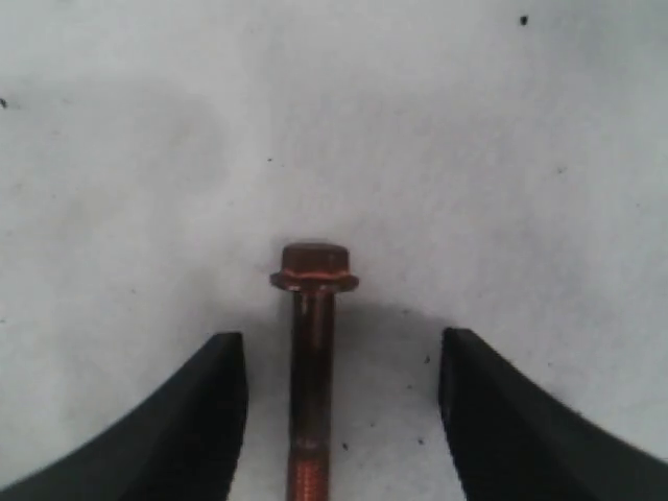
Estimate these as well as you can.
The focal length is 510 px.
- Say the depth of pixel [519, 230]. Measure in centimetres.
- 13.1 cm.
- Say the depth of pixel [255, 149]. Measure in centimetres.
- 13.2 cm.
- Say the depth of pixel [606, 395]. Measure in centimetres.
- 13.0 cm.
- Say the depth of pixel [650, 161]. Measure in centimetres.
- 13.0 cm.
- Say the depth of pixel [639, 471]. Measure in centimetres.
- 6.4 cm.
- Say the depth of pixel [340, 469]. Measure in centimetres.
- 13.2 cm.
